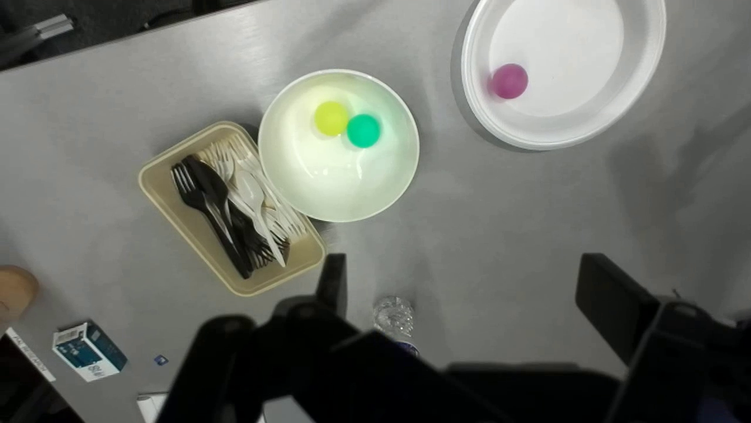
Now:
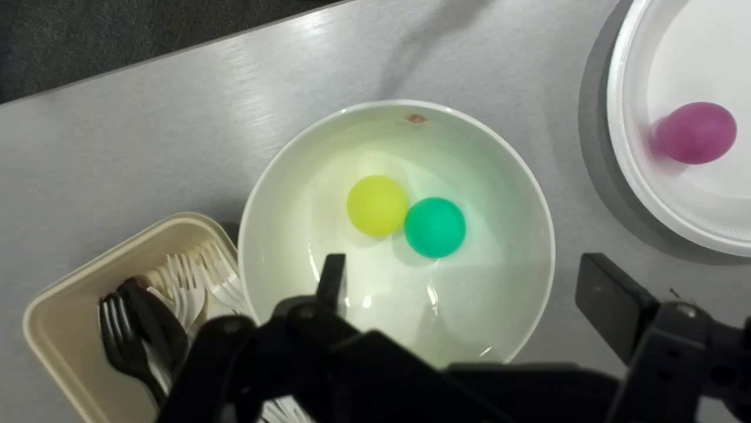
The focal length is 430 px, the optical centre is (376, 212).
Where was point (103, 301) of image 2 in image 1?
[174, 168]
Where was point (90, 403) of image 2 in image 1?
[177, 221]
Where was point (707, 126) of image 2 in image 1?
[510, 78]
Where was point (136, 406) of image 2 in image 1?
[199, 225]
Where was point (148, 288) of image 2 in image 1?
[200, 160]
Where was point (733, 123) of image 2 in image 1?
[526, 76]
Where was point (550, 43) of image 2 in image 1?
[435, 20]
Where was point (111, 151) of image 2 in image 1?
[168, 78]
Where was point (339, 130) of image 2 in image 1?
[309, 81]
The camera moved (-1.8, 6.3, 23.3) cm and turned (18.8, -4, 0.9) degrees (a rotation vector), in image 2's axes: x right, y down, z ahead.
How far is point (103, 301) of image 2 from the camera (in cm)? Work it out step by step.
Same point in image 1: (174, 168)
Lens distortion: small
Without the rotation = (174, 168) rotated by (-18.8, 4, -0.9) degrees = (206, 313)
Shift in x = 206 - 103 = 103 px
Pixels from centre = 206 - 376 = -170 px
Depth = (focal length * move right - pixels from centre * move ahead) / shift = (430 * (-1.8) - (-170) * 23.3) / 103 = (-774 - (-3961)) / 103 = 3187 / 103 = 30.9 cm
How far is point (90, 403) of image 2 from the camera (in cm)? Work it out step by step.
Same point in image 1: (177, 221)
Lens distortion: small
Without the rotation = (177, 221) rotated by (-18.8, 4, -0.9) degrees = (203, 369)
Shift in x = 203 - 90 = 113 px
Pixels from centre = 203 - 376 = -173 px
Depth = (focal length * move right - pixels from centre * move ahead) / shift = (430 * (-1.8) - (-173) * 23.3) / 113 = (-774 - (-4030.9)) / 113 = 3256.9 / 113 = 28.8 cm
